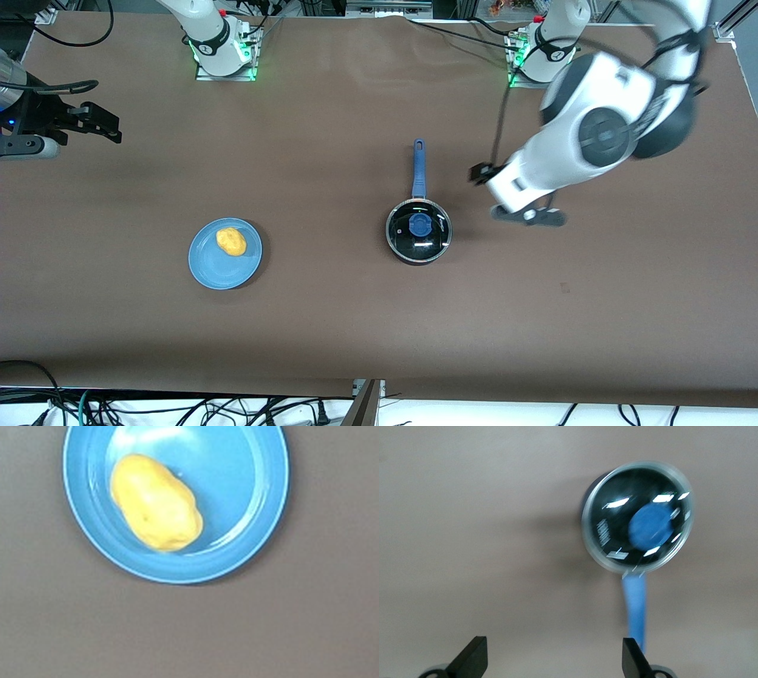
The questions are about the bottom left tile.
estimated width of the potato seen at (156, 502):
5.9 centimeters
spatial distance the plate seen at (239, 446) to the potato seen at (156, 502):
9.6 centimeters
the potato seen at (156, 502) longest visible dimension:
8.9 centimeters
